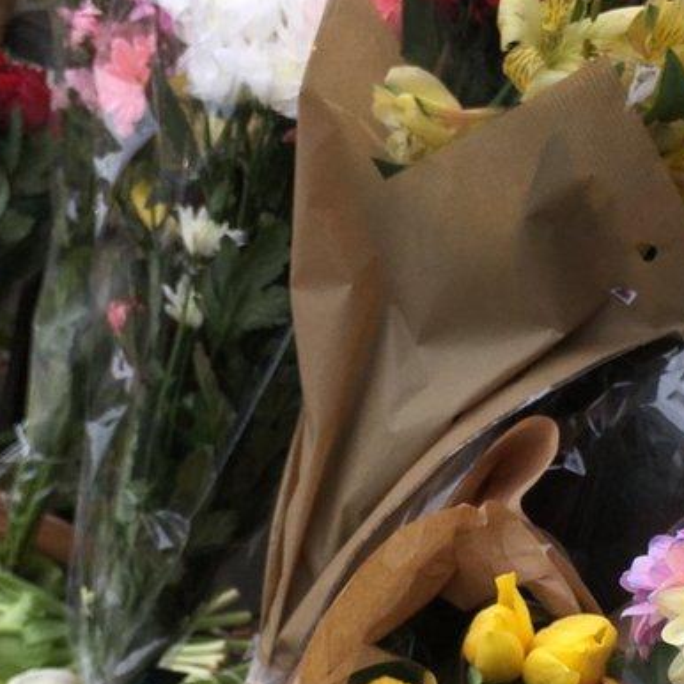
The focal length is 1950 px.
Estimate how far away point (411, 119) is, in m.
0.93
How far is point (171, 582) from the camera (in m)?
1.22
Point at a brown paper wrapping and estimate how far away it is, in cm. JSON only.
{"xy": [450, 289], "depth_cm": 91.6}
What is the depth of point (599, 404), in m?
0.92
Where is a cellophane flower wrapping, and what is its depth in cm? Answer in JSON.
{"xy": [188, 273], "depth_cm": 112.4}
